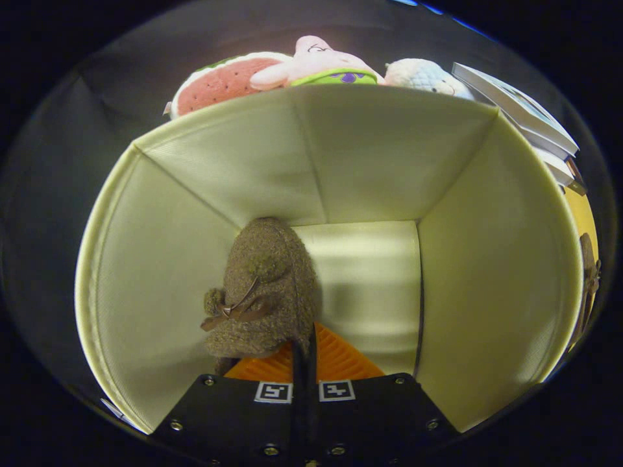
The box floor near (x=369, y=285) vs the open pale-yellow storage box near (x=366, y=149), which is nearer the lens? The open pale-yellow storage box.
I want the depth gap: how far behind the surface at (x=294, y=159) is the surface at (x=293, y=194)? Approximately 0.039 m.
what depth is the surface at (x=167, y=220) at Approximately 0.116 m.
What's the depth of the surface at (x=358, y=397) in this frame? Approximately 0.052 m.
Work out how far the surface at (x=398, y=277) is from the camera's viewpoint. Approximately 0.190 m.
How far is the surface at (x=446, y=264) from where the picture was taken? Approximately 0.139 m.
